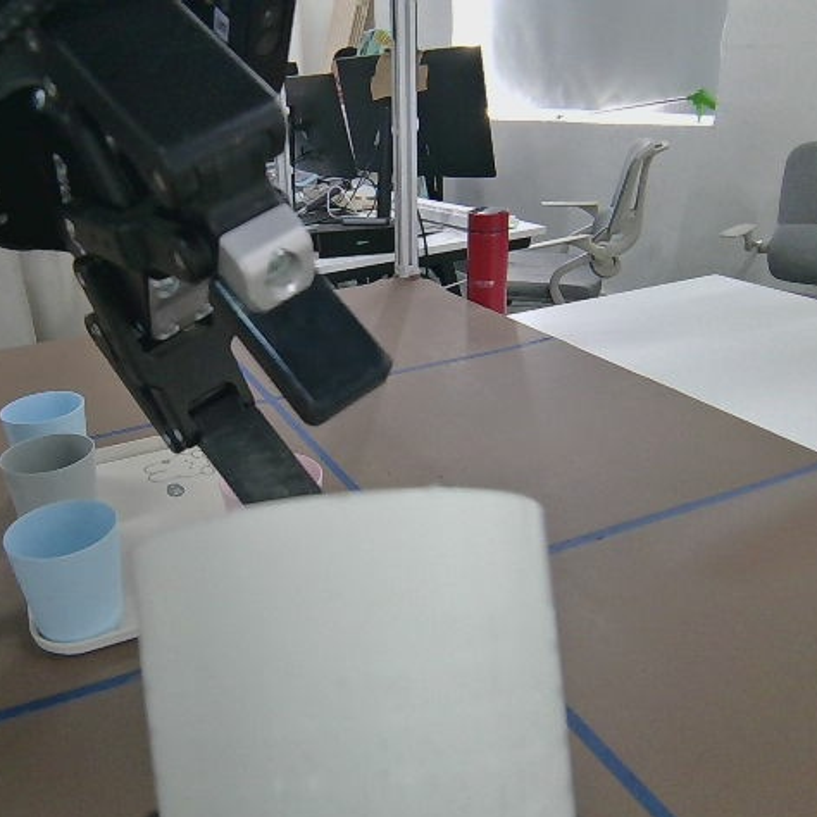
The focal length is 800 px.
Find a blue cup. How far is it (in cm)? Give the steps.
Location: (62, 561)
Edges: (51, 503), (94, 634)
Size in pixels = √((94 - 51)² + (634 - 503)²) = 138 px
Real size ≈ 9.6 cm
Depth = focal length · real size / size in pixels = 800 · 9.6 / 138 = 55.7 cm
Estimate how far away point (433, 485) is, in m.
0.726
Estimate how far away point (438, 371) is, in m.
0.983
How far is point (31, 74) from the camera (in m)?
0.201
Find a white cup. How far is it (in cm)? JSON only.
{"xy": [47, 469], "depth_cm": 68.0}
